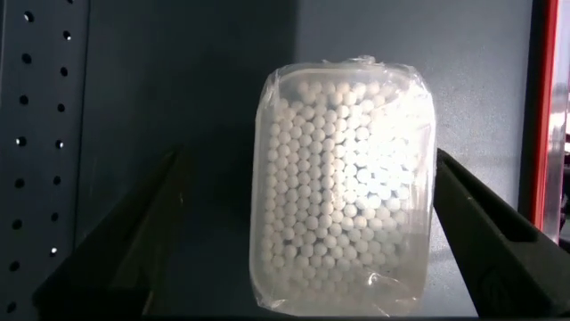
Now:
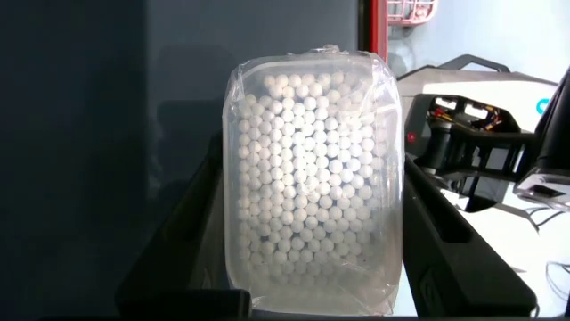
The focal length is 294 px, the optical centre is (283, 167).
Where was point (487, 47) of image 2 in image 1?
out of view
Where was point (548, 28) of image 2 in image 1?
out of view
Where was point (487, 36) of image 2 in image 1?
out of view
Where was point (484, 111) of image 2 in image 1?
out of view
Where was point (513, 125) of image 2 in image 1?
out of view
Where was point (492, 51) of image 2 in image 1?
out of view
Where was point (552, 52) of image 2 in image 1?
out of view
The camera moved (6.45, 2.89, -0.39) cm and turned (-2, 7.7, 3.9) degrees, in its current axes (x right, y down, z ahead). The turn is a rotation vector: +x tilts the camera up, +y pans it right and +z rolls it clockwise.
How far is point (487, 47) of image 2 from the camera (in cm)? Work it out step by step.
Same point in image 1: out of view, so can't triangulate
Depth ≈ 97.9 cm
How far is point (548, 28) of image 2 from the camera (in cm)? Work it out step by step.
Same point in image 1: out of view, so can't triangulate
Depth ≈ 97.2 cm
